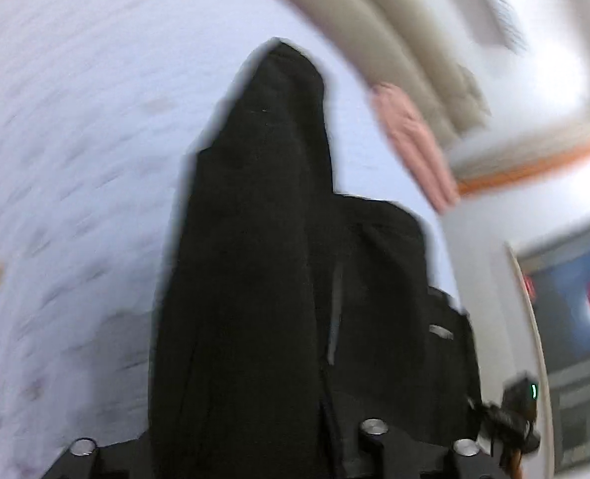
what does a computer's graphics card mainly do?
it handles the work of drawing images and video for the screen.
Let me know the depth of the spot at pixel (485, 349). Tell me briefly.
Depth: 1.63 m.
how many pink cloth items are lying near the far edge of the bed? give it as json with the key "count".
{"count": 1}
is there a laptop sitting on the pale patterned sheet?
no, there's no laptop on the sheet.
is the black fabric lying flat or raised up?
it's raised up and bunched, not lying flat.
